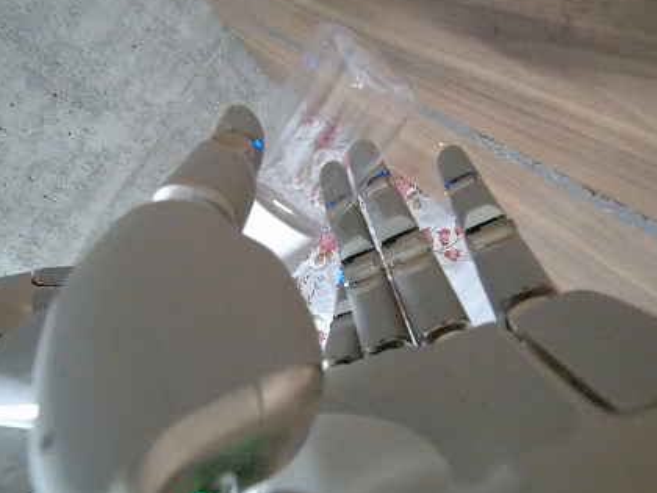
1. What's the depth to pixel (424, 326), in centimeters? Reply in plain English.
It's about 10.9 centimetres away.
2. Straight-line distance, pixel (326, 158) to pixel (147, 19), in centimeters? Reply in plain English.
The distance is about 69.8 centimetres.
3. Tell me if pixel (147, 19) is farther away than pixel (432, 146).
yes
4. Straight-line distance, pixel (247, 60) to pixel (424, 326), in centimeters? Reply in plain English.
The distance is about 81.8 centimetres.
